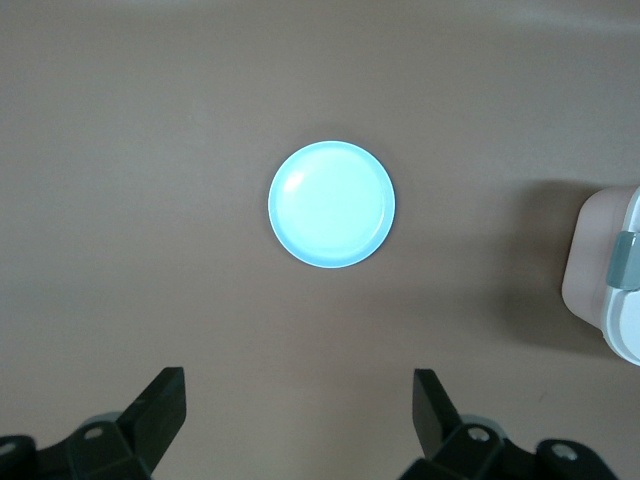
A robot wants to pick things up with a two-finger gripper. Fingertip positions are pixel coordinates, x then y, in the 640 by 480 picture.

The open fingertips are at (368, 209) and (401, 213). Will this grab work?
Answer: Yes

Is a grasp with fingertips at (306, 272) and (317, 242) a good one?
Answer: Yes

